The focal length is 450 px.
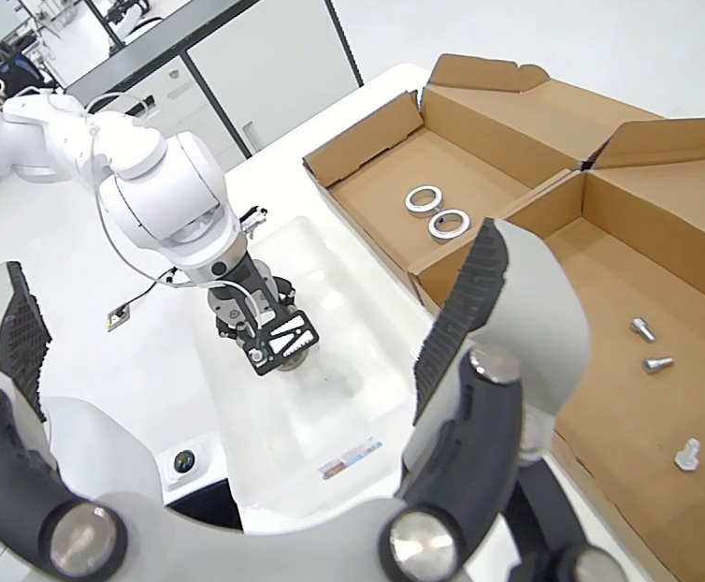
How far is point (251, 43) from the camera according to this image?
0.897 meters

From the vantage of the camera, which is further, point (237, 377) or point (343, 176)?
point (343, 176)

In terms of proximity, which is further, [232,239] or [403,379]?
[403,379]

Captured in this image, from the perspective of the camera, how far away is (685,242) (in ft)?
1.487

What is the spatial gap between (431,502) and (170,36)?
3.594 ft

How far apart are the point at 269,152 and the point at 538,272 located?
871mm

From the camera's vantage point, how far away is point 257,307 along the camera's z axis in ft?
1.460

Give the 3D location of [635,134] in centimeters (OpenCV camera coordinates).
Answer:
(30.4, -16.8, 52.0)

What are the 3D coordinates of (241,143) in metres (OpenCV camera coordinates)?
(-0.277, -0.354, 1.041)

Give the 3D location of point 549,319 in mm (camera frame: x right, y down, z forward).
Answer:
(35, 5, 90)

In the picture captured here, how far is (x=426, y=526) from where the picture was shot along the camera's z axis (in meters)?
0.065

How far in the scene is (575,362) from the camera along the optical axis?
0.089 metres

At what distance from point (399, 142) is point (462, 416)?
2.397 ft

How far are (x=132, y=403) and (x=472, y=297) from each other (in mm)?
1809

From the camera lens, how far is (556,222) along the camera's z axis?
551 millimetres

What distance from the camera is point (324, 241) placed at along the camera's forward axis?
675 millimetres

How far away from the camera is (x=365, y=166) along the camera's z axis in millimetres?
754

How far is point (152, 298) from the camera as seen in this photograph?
197.2 cm

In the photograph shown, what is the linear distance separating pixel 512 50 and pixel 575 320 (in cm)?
240.4

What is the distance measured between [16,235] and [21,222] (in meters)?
0.176

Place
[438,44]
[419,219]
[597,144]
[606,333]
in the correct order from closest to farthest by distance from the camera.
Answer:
[606,333]
[597,144]
[419,219]
[438,44]

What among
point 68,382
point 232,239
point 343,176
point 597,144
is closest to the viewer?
point 232,239
